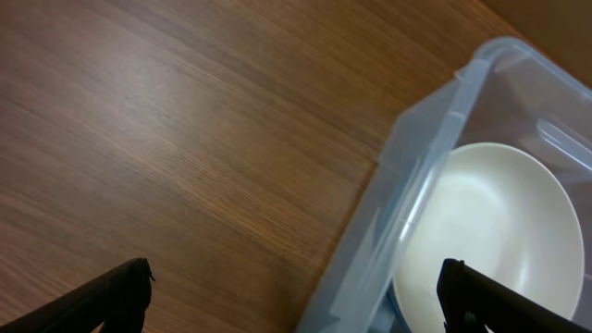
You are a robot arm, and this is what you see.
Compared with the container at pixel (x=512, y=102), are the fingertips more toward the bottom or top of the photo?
bottom
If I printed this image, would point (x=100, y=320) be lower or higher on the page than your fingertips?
lower
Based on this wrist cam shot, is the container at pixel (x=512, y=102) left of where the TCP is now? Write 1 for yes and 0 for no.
0
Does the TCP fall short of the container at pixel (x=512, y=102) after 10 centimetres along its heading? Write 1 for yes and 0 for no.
1
